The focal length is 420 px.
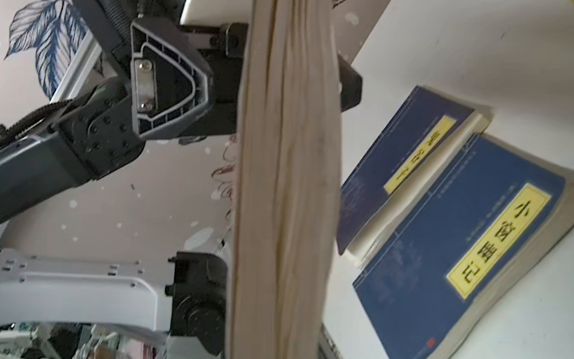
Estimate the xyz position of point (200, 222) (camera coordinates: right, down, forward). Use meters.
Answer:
(-0.169, 0.078, 0.797)

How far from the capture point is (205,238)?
810 mm

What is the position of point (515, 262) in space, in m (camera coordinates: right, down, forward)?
(0.159, 0.055, 0.307)

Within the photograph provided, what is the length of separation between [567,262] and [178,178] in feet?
1.989

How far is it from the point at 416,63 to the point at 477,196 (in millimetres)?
244

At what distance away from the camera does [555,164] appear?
13.31 inches

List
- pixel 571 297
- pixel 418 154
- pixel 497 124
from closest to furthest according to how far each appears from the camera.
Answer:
pixel 571 297 < pixel 497 124 < pixel 418 154

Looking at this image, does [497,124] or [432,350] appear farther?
[497,124]

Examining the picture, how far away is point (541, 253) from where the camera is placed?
30.8cm

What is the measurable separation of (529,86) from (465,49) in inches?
4.49

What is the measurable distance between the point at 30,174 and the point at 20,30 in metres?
0.393

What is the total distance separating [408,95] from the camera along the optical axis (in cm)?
53.9

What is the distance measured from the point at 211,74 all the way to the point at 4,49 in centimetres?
60.4

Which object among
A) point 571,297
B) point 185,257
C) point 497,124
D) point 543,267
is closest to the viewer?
point 571,297

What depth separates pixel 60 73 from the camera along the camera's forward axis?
0.653 meters

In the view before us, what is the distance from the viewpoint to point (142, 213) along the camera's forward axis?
759 millimetres

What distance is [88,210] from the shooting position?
0.727 m

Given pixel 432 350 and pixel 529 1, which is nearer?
pixel 432 350

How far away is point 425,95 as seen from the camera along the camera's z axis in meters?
0.493

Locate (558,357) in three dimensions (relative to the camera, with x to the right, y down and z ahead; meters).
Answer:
(0.169, 0.104, 0.275)

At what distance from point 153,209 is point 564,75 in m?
0.636

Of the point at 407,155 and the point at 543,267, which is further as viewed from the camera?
the point at 407,155

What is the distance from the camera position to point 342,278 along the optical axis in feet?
1.568
